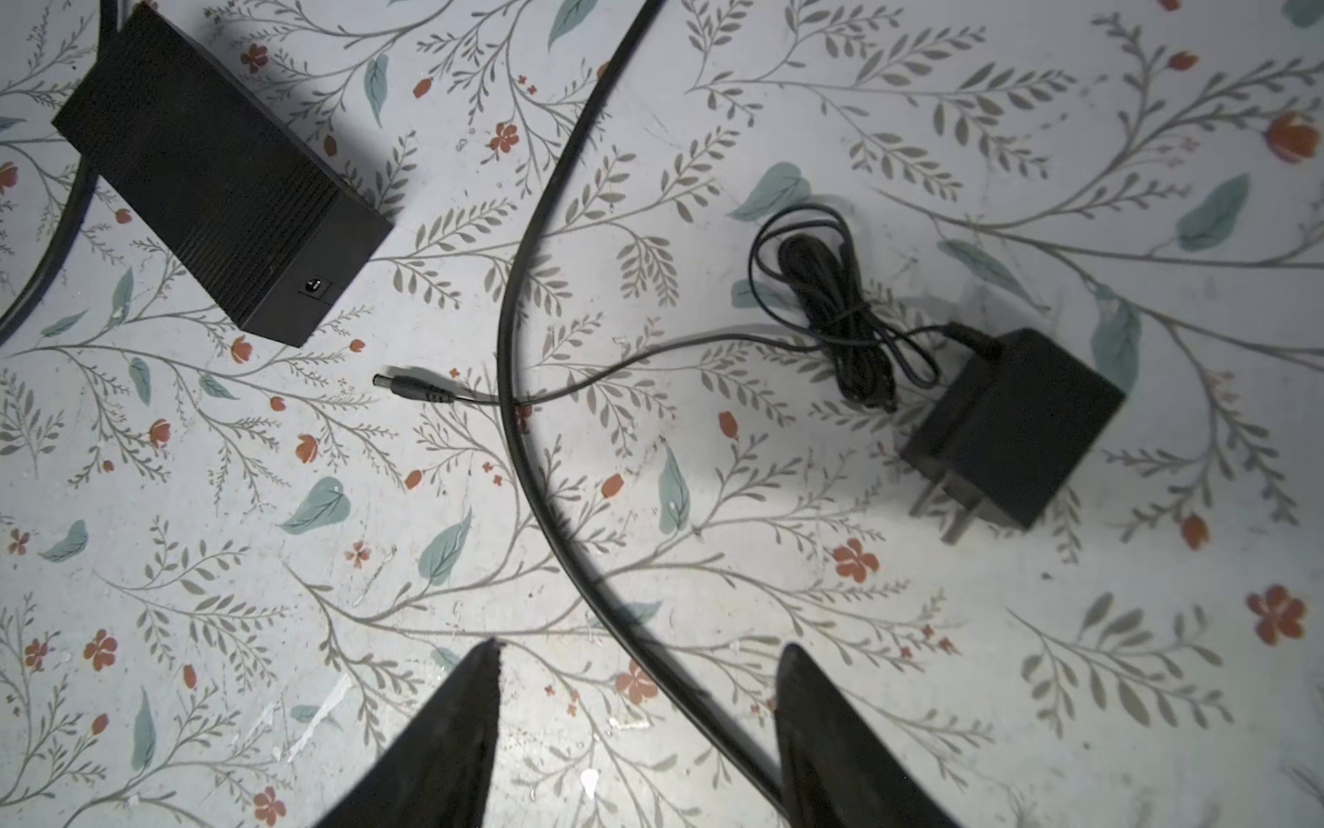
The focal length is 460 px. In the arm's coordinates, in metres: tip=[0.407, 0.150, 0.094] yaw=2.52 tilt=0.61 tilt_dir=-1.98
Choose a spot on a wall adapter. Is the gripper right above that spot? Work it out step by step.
Wall adapter: at (1018, 430)
Going straight down, the gripper lands at: (665, 576)
Gap right in the picture ≈ 0.109 m
Gap up in the picture ≈ 0.049 m
Picture right, in the arm's axes = (cos(yaw), sin(yaw)) = (cos(2.52), sin(2.52)) = (-0.813, 0.582)
Picture up, in the arm's axes = (-sin(yaw), cos(yaw)) = (-0.582, -0.813)
Move = gap right × picture right + gap up × picture up = 0.109 × (-0.813, 0.582) + 0.049 × (-0.582, -0.813) = (-0.117, 0.024) m
Goal = tip + move = (0.407, 0.150) + (-0.117, 0.024) = (0.290, 0.174) m
Length of the move = √((-0.117)² + 0.024²) = 0.119 m
Lined up (within 0.02 m)? 0.119 ≥ 0.02, so no
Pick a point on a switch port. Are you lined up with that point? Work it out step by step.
Switch port: at (312, 287)
Going straight down, the gripper lands at: (665, 576)
Gap right in the picture ≈ -0.146 m
Gap up in the picture ≈ 0.109 m
Picture right, in the arm's axes = (cos(yaw), sin(yaw)) = (cos(2.52), sin(2.52)) = (-0.813, 0.582)
Picture up, in the arm's axes = (-sin(yaw), cos(yaw)) = (-0.582, -0.813)
Move = gap right × picture right + gap up × picture up = -0.146 × (-0.813, 0.582) + 0.109 × (-0.582, -0.813) = (0.055, -0.174) m
Goal = tip + move = (0.407, 0.150) + (0.055, -0.174) = (0.462, -0.024) m
Length of the move = √(0.055² + (-0.174)²) = 0.182 m
Lined up (within 0.02 m)? 0.182 ≥ 0.02, so no
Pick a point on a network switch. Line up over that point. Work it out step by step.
Network switch: at (214, 171)
Going straight down, the gripper lands at: (665, 576)
Gap right in the picture ≈ -0.182 m
Gap up in the picture ≈ 0.153 m
Picture right, in the arm's axes = (cos(yaw), sin(yaw)) = (cos(2.52), sin(2.52)) = (-0.813, 0.582)
Picture up, in the arm's axes = (-sin(yaw), cos(yaw)) = (-0.582, -0.813)
Move = gap right × picture right + gap up × picture up = -0.182 × (-0.813, 0.582) + 0.153 × (-0.582, -0.813) = (0.059, -0.230) m
Goal = tip + move = (0.407, 0.150) + (0.059, -0.230) = (0.466, -0.080) m
Length of the move = √(0.059² + (-0.230)²) = 0.237 m
Lined up before moving (within 0.02 m)? 0.237 ≥ 0.02, so no
